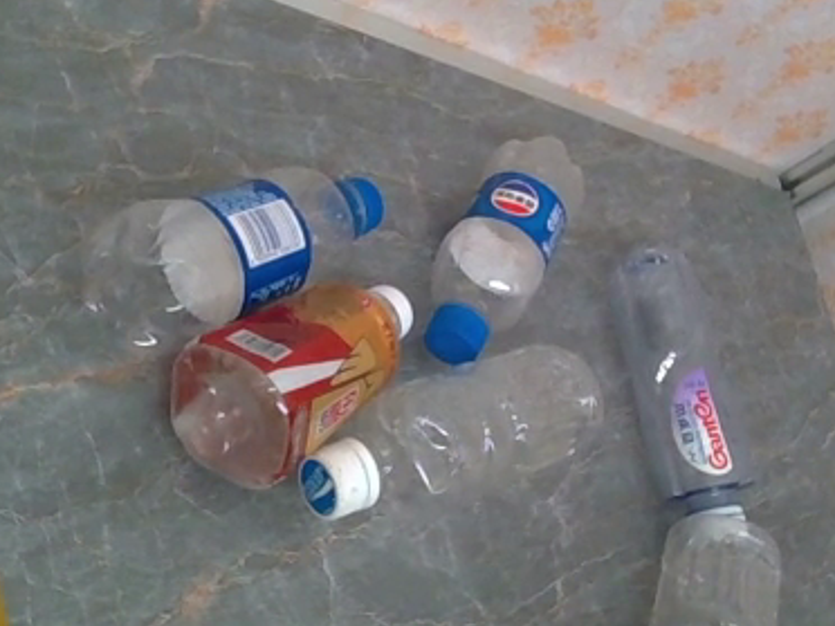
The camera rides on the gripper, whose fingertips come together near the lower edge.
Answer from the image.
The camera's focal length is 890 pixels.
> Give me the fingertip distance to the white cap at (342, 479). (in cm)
27.5 cm, roughly.
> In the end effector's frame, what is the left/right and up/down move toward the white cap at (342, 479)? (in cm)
Shift 3.7 cm to the left and 15.8 cm down.
